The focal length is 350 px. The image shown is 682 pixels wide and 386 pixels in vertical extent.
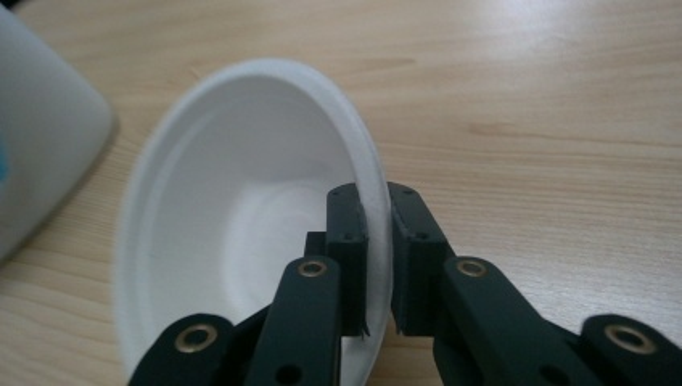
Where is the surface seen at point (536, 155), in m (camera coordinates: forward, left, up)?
(0.157, -0.089, 0.018)

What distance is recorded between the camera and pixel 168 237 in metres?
0.178

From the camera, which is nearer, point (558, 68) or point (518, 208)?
point (518, 208)

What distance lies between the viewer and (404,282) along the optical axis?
0.258ft

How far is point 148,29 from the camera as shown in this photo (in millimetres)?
352

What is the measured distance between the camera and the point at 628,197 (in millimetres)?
137

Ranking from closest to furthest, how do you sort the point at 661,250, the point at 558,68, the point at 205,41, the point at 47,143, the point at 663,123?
1. the point at 661,250
2. the point at 663,123
3. the point at 558,68
4. the point at 47,143
5. the point at 205,41

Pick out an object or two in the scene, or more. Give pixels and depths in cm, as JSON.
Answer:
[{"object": "bowl", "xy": [242, 185], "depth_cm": 19.2}]

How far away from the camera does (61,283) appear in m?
0.211

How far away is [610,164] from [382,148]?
100 mm

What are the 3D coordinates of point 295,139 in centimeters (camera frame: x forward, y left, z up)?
(17.4, 2.2, 2.7)

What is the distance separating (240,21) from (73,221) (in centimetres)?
20.5

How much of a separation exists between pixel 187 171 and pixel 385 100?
0.116 metres

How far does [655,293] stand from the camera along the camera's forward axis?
120 mm

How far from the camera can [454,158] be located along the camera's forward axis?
169 millimetres

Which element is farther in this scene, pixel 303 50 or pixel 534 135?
pixel 303 50

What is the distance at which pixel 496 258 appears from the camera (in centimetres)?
14.1

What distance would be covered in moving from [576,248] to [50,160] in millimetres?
306
